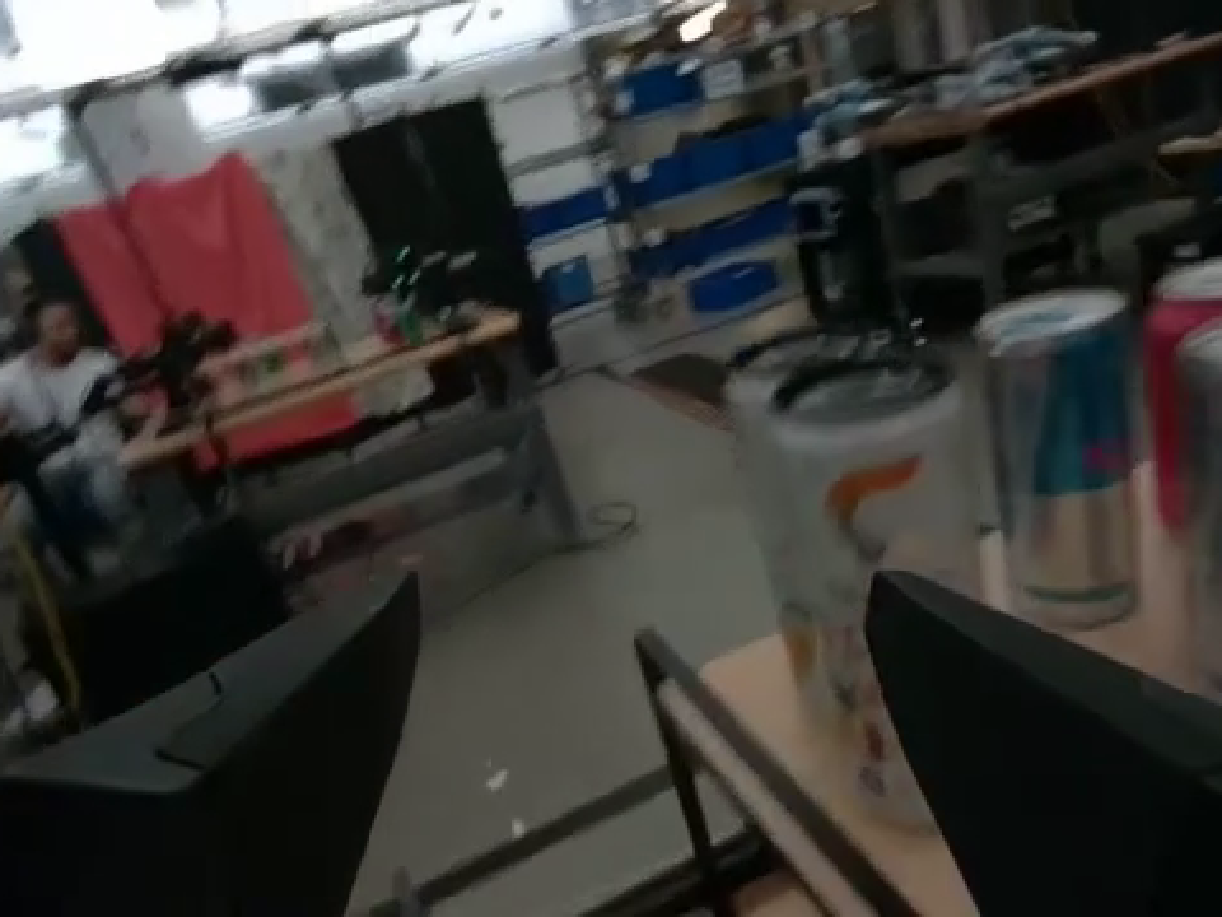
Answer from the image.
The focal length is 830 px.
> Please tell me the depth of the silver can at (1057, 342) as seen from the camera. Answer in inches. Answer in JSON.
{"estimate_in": 12.6}
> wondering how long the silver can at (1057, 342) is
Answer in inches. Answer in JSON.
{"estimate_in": 5.7}
